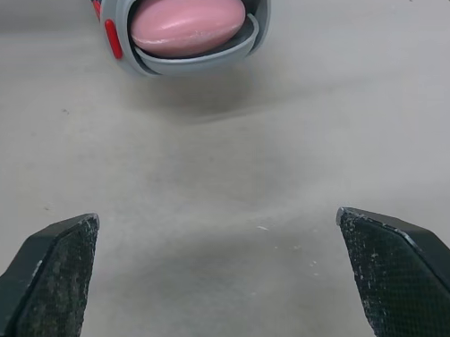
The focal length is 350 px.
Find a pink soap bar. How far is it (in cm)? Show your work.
Pixel: (186, 21)
Edges: (130, 34), (244, 7)
Size in pixels = √((244 - 130)² + (34 - 7)²) = 117 px
Actual size ≈ 4.7 cm
Distance = focal length × actual size / size in pixels = 350 × 4.7 / 117 = 14.1 cm
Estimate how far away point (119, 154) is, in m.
0.18
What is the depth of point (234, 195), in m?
0.17
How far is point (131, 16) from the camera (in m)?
0.14
